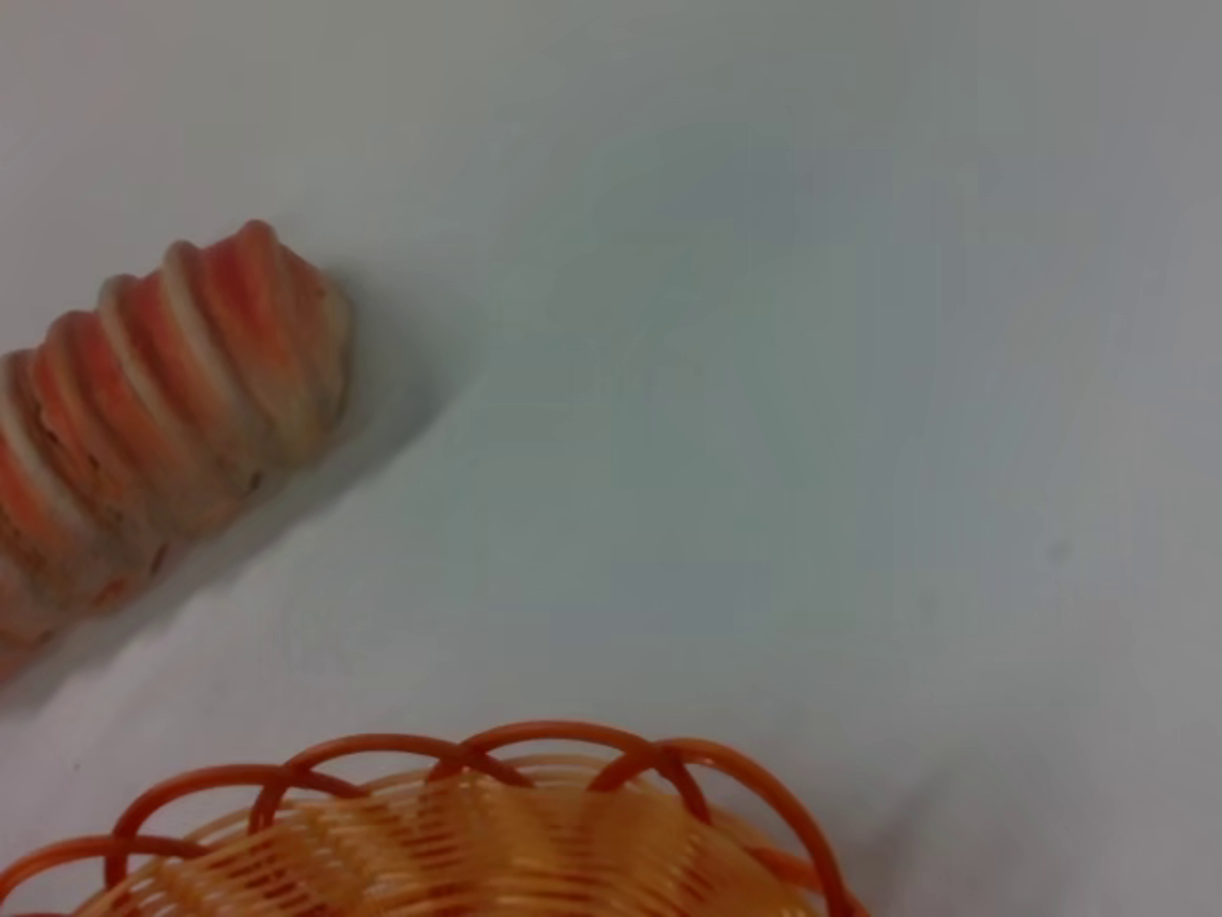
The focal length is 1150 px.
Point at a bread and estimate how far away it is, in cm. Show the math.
Location: (136, 411)
Edges: (52, 324), (206, 535)
Size in pixels = sqrt((206 - 52)^2 + (535 - 324)^2) = 261 px
True size ≈ 6.0 cm
Depth = focal length * true size / size in pixels = 1150 * 6.0 / 261 = 26.4 cm
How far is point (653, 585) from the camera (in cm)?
24.6
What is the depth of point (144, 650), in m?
0.275
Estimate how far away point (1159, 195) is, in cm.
24.8
